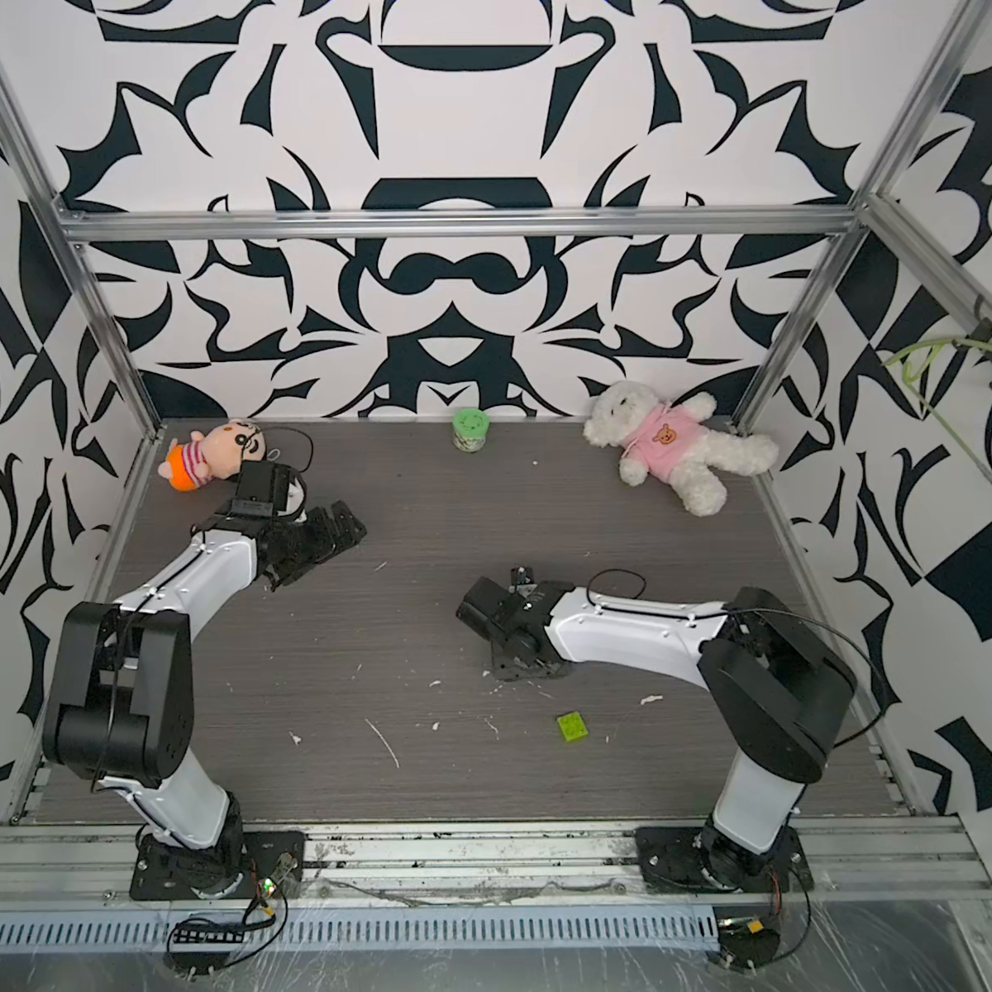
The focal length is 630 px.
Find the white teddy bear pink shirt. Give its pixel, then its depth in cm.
(669, 443), 108.7 cm
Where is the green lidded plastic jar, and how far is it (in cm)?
(470, 424), 115.5 cm
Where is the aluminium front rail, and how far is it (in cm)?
(879, 867), 76.7 cm
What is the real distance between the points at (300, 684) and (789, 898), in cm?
65.9
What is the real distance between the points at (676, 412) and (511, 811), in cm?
72.1
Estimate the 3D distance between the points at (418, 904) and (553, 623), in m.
0.389
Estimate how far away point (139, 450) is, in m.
1.248
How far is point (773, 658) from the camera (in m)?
0.532
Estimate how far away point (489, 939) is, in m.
0.714
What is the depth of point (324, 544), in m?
0.832
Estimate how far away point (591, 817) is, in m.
0.791
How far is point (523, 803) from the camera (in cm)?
81.0
